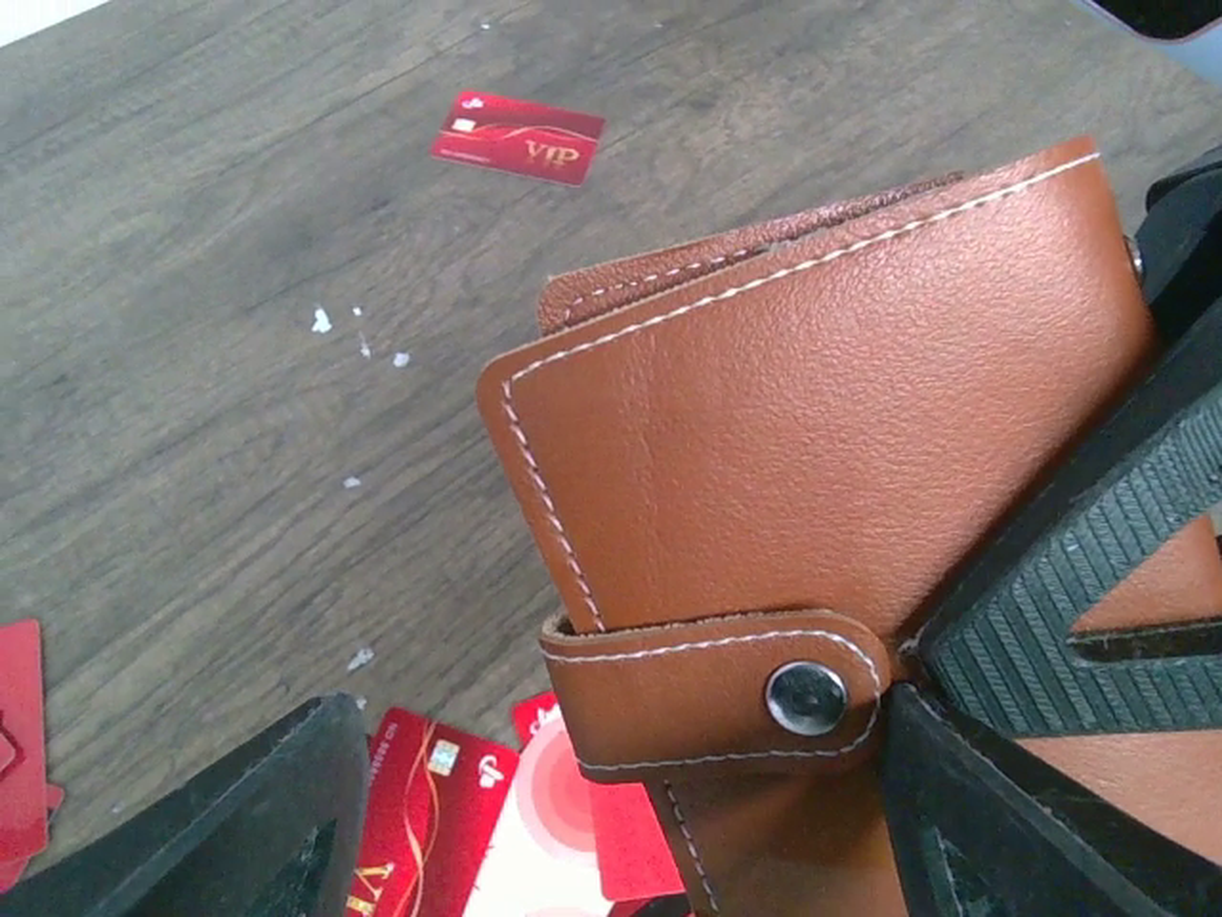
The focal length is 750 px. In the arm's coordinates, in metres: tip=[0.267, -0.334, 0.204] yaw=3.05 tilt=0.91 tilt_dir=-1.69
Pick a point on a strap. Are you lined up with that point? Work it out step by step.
Strap: pixel (716, 688)
Spot straight below the gripper: (623, 737)
Error right in the picture: about 0.011 m
Error up in the picture: about 0.004 m
Picture right, in the arm's axes = (cos(yaw), sin(yaw)) = (cos(3.05), sin(3.05)) = (-0.996, 0.091)
Picture up, in the arm's axes = (-sin(yaw), cos(yaw)) = (-0.091, -0.996)
Move = error right * picture right + error up * picture up = 0.011 * (-0.996, 0.091) + 0.004 * (-0.091, -0.996) = (-0.011, -0.003) m
Goal = tip + move = (0.267, -0.334) + (-0.011, -0.003) = (0.256, -0.337) m
Length of the move = sqrt((-0.011)^2 + (-0.003)^2) = 0.011 m
Lined up (within 0.02 m)? 0.011 < 0.02, so yes
